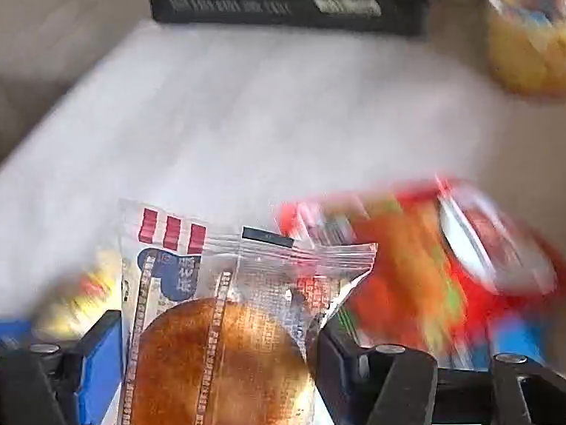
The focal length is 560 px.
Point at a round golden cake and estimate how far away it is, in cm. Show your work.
Location: (260, 395)
Opposite edges: (135, 375), (312, 396)
Size in the image = √((312 − 135)² + (396 − 375)²) = 178 px
True size ≈ 3.9 cm
Depth = focal length × true size / size in the image = 560 × 3.9 / 178 = 12.3 cm
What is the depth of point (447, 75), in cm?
35.5
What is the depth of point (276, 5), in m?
0.418
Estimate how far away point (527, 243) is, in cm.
22.9
